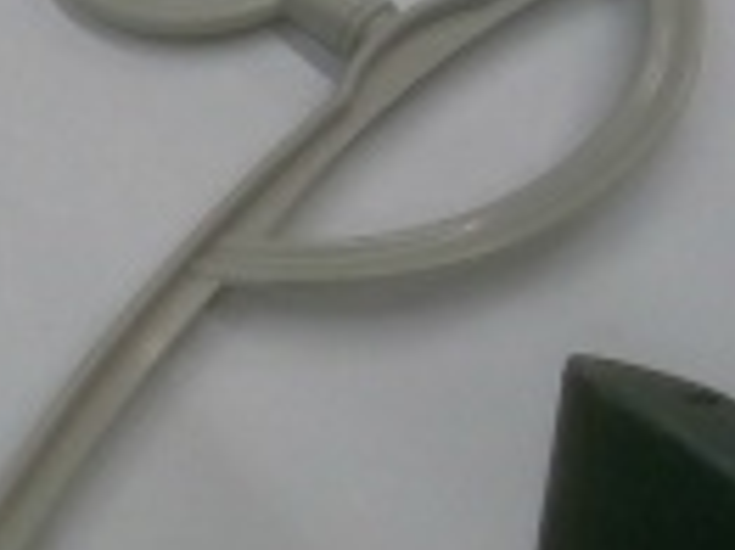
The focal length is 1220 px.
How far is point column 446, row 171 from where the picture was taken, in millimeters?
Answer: 236 millimeters
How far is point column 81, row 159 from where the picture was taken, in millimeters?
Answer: 229 millimeters
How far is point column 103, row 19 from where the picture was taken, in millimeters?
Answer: 246 millimeters
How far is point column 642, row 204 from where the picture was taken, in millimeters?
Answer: 237 millimeters
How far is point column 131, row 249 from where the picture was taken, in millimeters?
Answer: 220 millimeters
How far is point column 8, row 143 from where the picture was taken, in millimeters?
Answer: 229 millimeters
